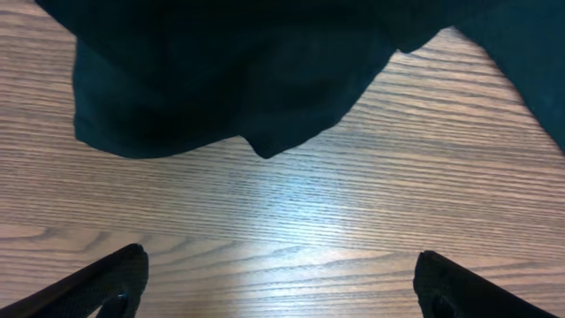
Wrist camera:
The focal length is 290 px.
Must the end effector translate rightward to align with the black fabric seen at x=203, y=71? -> no
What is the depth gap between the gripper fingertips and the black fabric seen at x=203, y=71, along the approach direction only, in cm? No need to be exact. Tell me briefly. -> 9 centimeters along the approach axis.
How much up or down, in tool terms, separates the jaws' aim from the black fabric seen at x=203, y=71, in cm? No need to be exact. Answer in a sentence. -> It's 5 centimeters up.
